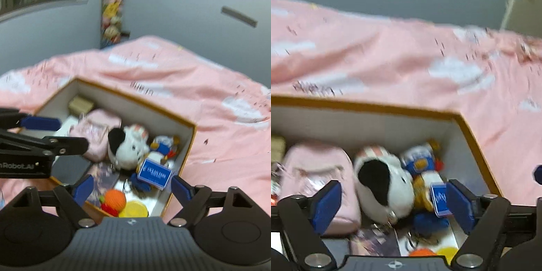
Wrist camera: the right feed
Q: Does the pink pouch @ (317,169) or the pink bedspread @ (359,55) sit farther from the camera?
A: the pink bedspread
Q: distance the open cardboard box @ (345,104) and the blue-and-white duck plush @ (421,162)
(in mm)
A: about 121 mm
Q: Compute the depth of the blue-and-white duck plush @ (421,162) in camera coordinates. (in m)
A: about 0.329 m
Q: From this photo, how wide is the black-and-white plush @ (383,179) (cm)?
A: about 6.6 cm
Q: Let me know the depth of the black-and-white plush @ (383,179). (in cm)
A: about 27.6 cm
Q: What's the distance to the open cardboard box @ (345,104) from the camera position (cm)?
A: about 29.9 cm
